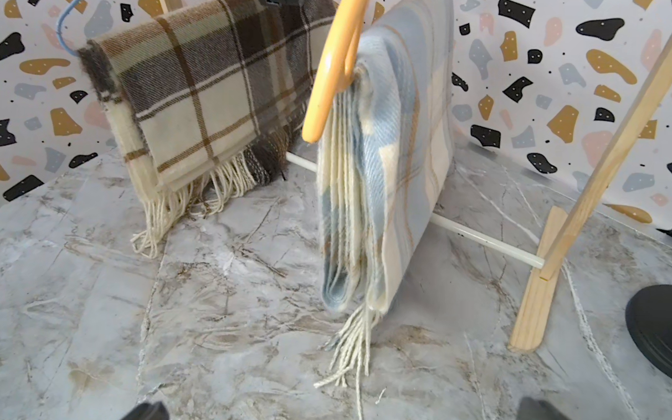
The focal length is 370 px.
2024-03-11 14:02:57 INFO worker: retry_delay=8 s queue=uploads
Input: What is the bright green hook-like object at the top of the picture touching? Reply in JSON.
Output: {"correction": "The hook-like object at the top is orange-yellow, not bright green.", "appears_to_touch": "a folded fringed cloth"}
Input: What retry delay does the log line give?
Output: The log line gives a retry delay of 8 s.
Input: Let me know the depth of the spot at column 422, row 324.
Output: About 0.421 metres.
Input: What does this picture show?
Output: Two fringed plaid cloths hang over a rack with wooden supports on a marbled surface, in front of a backdrop with a terrazzo-like pattern.
